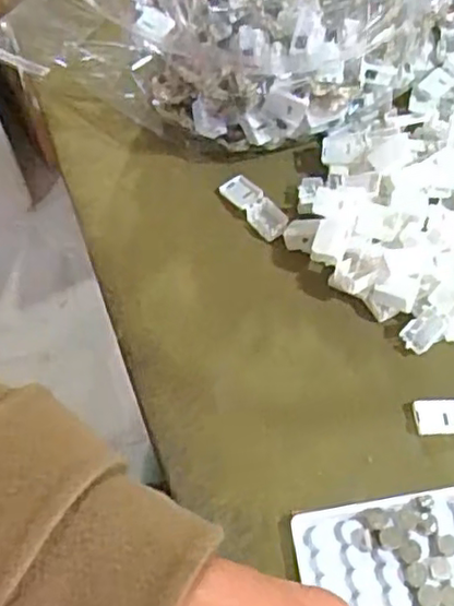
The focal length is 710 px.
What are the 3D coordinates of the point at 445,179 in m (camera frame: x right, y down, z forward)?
(0.147, -0.083, 0.458)

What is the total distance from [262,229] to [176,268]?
0.203 ft

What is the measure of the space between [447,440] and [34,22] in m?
0.460

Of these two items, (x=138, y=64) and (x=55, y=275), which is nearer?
(x=138, y=64)

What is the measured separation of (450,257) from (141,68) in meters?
0.266

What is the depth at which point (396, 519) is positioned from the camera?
1.174 feet

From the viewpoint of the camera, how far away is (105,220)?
46.8cm

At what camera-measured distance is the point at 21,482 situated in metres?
0.255

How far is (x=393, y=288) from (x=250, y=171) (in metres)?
0.141

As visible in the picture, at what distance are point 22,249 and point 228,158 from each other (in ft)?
2.780

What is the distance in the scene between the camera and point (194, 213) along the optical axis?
0.471m

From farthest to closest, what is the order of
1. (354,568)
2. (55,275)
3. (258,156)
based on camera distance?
(55,275), (258,156), (354,568)

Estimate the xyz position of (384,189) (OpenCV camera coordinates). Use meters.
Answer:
(0.104, -0.075, 0.456)

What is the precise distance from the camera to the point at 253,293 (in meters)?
0.439

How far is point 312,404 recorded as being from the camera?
1.314 feet

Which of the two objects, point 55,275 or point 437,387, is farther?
point 55,275

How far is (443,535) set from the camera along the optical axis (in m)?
0.353

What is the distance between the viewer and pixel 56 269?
126.1 centimetres

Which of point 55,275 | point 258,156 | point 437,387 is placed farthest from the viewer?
point 55,275

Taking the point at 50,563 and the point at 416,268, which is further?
the point at 416,268

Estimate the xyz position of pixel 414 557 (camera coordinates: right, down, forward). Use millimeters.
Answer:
(94, 127, 348)

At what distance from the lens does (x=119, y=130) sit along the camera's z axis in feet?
1.677

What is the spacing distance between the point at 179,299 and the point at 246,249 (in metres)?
0.057
